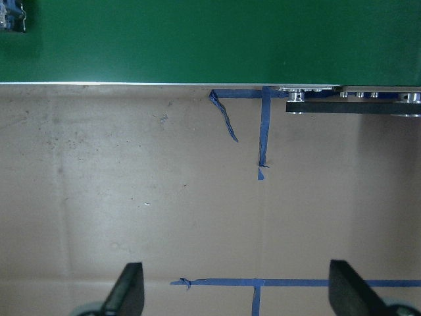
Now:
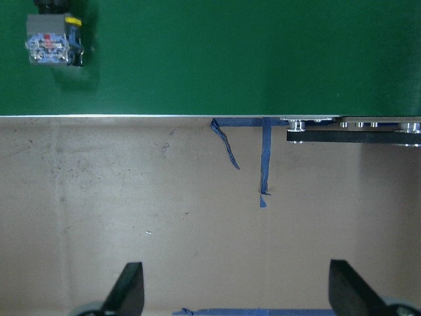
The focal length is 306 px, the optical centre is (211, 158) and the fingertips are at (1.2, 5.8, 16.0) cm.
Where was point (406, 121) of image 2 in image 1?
[406, 91]
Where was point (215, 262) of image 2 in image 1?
[213, 233]
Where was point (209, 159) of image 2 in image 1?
[207, 131]
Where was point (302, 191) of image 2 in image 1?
[300, 163]
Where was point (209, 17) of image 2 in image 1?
out of view
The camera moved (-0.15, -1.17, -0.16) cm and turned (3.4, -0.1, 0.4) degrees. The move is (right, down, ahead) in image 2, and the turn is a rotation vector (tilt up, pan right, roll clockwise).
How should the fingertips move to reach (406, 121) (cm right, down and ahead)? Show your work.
Same point in image 1: (406, 91)
Lens distortion: small
Corrected for the turn = (406, 91) rotated by (-3.4, 0.1, -0.4) degrees = (404, 108)
Parallax in y = 108 − 121 = -13 px
Pixels from centre = 108 − 158 = -50 px
Depth = (focal length × move down − pixels from centre × move ahead) / parallax = (306 × (-1.17) − (-50) × (-0.16)) / (-13) = (-358.02 − 8) / (-13) = -366.02 / (-13) = 28.2 cm
Right of the camera = (x − centre x) × depth / focal length = (406 − 211) × 28.2 / 306 = 18.0 cm
Down from the camera = (y − centre y) × depth / focal length = (121 − 158) × 28.2 / 306 = -3.4 cm
From the fingertips = (right, down, depth) − fingertips = (18.0, -3.4, 28.2) − (1.2, 5.8, 16.0) = (16.8, -9.2, 12.2) cm
Between the fingers? no
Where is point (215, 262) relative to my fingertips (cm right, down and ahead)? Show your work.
Same point in image 1: (213, 233)
Lens distortion: small
Corrected for the turn = (213, 233) rotated by (-3.4, 0.1, -0.4) degrees = (214, 253)
Parallax in y = 253 − 262 = -9 px, too small to triangulate
Depth ≈ 38.3 cm
Right of the camera = (x − centre x) × depth / focal length = (215 − 211) × 38.3 / 306 = 0.5 cm
Down from the camera = (y − centre y) × depth / focal length = (262 − 158) × 38.3 / 306 = 13.0 cm
From the fingertips = (right, down, depth) − fingertips = (0.5, 13.0, 38.3) − (1.2, 5.8, 16.0) = (-0.7, 7.2, 22.3) cm
Between the fingers? no
